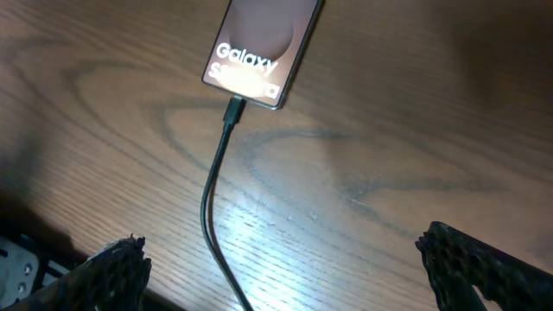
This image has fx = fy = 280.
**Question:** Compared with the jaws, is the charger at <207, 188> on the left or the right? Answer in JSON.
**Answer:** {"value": "left"}

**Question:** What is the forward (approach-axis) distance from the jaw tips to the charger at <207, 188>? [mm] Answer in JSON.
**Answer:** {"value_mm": 143}

